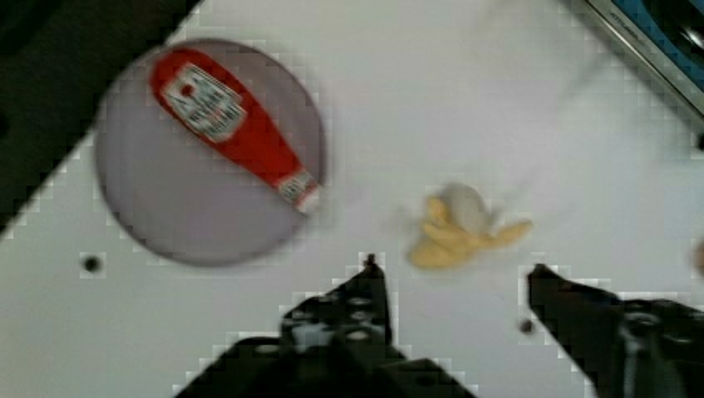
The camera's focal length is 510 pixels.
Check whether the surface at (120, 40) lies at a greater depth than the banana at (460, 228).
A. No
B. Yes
B.
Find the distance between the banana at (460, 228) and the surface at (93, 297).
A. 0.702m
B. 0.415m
B.
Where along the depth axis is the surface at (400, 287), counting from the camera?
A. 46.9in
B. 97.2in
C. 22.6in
C.
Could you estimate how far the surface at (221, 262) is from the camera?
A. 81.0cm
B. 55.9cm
B.
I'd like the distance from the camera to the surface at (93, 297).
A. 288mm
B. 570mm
B.
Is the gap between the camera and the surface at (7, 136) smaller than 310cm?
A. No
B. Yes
B.
